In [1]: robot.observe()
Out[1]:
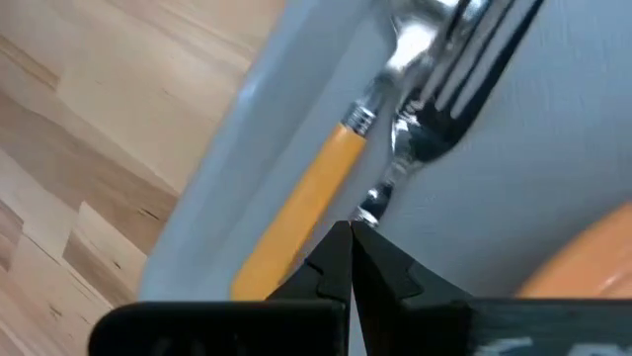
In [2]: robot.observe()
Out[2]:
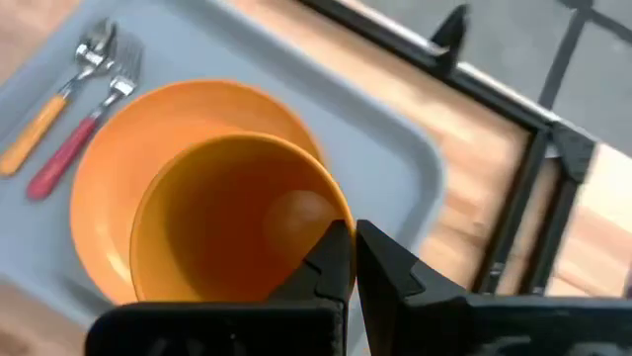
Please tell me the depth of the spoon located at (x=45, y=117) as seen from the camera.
34.0 centimetres
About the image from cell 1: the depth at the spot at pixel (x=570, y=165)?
10.7 centimetres
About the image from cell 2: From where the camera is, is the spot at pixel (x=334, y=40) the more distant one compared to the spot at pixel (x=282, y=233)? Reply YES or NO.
YES
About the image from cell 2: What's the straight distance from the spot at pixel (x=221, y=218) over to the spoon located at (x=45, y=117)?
33.1 centimetres
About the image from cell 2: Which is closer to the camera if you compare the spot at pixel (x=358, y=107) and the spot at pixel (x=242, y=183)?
the spot at pixel (x=242, y=183)
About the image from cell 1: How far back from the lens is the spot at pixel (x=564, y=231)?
11.0 centimetres
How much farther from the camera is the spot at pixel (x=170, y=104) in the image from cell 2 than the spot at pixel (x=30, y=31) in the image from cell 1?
15.6 centimetres
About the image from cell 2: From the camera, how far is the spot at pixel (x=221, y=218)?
14.4 centimetres
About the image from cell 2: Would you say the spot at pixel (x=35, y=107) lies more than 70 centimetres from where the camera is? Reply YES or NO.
NO
